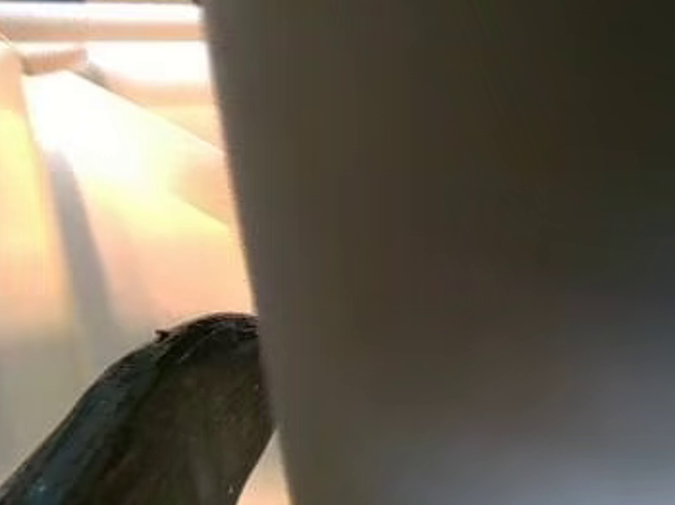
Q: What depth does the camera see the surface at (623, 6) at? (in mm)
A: 46 mm or so.
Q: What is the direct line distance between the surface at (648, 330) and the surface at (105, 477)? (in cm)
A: Somewhere around 4.3 cm.
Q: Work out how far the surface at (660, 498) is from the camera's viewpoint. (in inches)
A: 2.2 in from the camera.
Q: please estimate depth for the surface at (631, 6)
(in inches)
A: Depth: 1.8 in.
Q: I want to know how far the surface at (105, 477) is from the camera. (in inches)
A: Estimated at 2.5 in.
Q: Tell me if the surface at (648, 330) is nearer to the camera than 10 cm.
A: Yes
